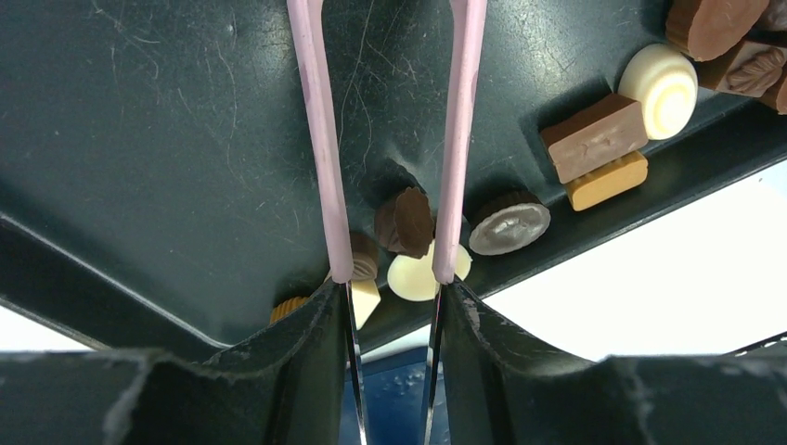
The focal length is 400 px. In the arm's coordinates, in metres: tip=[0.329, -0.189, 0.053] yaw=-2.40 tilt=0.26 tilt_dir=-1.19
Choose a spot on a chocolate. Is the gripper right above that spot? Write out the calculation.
Chocolate: at (602, 133)
Going straight down, the gripper lands at: (390, 242)
Gap right in the picture ≈ 0.083 m
Gap up in the picture ≈ 0.040 m
Picture right, in the arm's axes = (cos(yaw), sin(yaw)) = (cos(-2.40), sin(-2.40)) = (-0.737, -0.675)
Picture up, in the arm's axes = (-sin(yaw), cos(yaw)) = (0.675, -0.737)
Move = gap right × picture right + gap up × picture up = 0.083 × (-0.737, -0.675) + 0.040 × (0.675, -0.737) = (-0.034, -0.086) m
Target = tip + move = (0.329, -0.189) + (-0.034, -0.086) = (0.295, -0.275) m
Distance to move = √((-0.034)² + (-0.086)²) = 0.092 m
Lined up (within 0.02 m)? 0.092 ≥ 0.02, so no
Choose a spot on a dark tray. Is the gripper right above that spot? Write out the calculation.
Dark tray: at (162, 224)
Going straight down, the gripper lands at: (390, 242)
Gap right in the picture ≈ -0.098 m
Gap up in the picture ≈ 0.001 m
Picture right, in the arm's axes = (cos(yaw), sin(yaw)) = (cos(-2.40), sin(-2.40)) = (-0.737, -0.675)
Picture up, in the arm's axes = (-sin(yaw), cos(yaw)) = (0.675, -0.737)
Move = gap right × picture right + gap up × picture up = -0.098 × (-0.737, -0.675) + 0.001 × (0.675, -0.737) = (0.073, 0.065) m
Target = tip + move = (0.329, -0.189) + (0.073, 0.065) = (0.402, -0.124) m
Distance to move = √(0.073² + 0.065²) = 0.098 m
Lined up (within 0.02 m)? 0.098 ≥ 0.02, so no
